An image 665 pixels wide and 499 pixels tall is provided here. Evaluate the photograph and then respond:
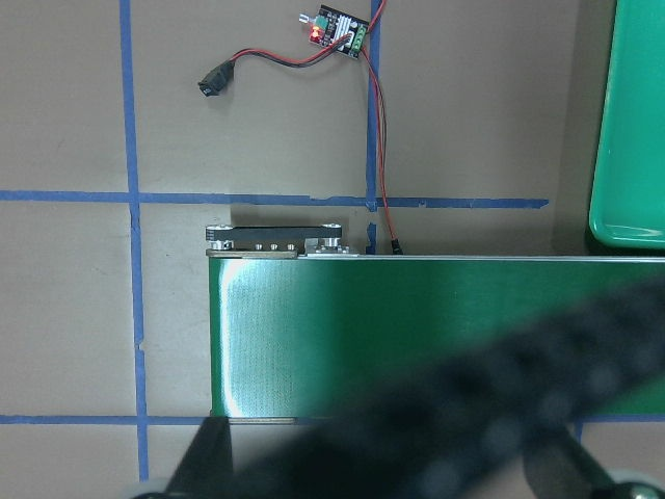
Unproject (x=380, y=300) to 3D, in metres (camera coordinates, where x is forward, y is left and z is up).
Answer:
(0.432, -0.041, -0.044)

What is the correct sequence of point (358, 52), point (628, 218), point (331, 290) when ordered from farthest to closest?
point (628, 218), point (358, 52), point (331, 290)

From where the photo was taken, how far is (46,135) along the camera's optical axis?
1.552ft

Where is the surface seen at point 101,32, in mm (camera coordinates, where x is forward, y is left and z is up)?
(462, 225, 210)

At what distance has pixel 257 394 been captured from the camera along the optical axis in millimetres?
440

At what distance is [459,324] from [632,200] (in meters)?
0.24

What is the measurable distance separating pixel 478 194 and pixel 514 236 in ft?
0.19

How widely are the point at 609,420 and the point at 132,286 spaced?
538 millimetres

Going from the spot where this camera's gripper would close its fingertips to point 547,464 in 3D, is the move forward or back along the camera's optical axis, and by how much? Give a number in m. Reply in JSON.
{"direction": "back", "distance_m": 0.032}

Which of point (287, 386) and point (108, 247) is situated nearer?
point (287, 386)

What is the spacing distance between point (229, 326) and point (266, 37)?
279 mm

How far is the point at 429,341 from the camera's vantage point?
0.44 metres

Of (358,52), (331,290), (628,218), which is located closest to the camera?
(331,290)

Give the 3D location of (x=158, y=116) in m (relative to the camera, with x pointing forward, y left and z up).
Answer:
(0.475, 0.174, 0.133)

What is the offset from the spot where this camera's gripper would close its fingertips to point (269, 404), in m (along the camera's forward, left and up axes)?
(0.281, 0.073, -0.083)

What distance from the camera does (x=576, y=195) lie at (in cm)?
50.0

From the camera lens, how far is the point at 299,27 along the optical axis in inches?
18.42

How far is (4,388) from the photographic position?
0.51 m

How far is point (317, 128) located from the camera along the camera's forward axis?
482 mm

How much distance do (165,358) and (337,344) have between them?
19.7 cm

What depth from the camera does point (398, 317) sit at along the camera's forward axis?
434mm

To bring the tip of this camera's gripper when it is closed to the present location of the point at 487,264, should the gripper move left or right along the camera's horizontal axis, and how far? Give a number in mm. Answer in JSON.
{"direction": "right", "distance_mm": 123}

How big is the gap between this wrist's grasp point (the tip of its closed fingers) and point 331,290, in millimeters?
271

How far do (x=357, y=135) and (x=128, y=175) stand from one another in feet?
0.76

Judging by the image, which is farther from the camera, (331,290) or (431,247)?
(431,247)

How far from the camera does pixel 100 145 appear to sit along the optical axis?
476mm

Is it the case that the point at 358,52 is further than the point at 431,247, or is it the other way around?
the point at 431,247
